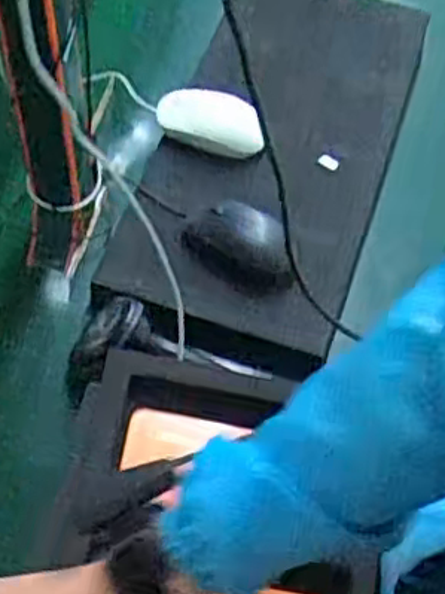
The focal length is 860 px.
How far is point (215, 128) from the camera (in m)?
0.823
